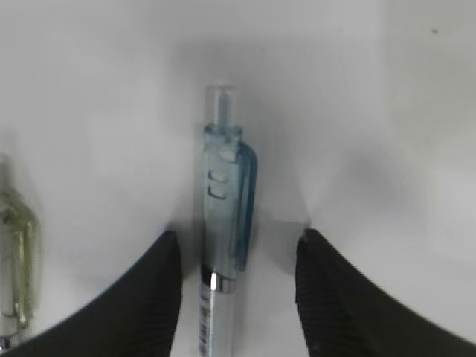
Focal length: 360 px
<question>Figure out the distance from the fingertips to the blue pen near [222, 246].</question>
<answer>1.2 cm</answer>
